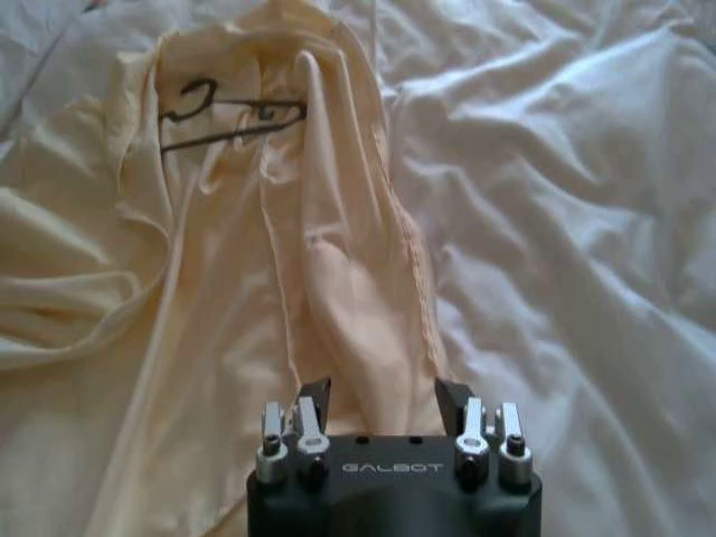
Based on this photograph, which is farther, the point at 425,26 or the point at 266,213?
the point at 425,26

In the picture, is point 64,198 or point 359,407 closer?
point 359,407

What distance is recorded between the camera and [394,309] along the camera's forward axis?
316mm

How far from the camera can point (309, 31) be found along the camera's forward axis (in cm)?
55.5

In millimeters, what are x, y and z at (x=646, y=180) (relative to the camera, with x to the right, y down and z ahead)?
(269, -68, 342)

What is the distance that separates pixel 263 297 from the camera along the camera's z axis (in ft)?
1.161

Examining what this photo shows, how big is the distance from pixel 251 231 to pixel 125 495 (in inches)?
8.19

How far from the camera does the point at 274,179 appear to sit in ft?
1.338

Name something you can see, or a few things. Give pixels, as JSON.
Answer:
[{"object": "clothes hanger", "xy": [231, 118]}]

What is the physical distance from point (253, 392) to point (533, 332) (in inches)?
9.15

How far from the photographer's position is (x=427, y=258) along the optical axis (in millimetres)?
343

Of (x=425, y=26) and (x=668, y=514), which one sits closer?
(x=668, y=514)

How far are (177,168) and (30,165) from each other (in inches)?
8.30

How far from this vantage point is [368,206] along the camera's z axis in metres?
0.375

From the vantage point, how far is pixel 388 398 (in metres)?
0.276

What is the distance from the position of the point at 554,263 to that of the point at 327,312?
20.1 centimetres

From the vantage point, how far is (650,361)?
0.263m

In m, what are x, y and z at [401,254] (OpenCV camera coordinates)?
(0.037, -0.016, 0.344)
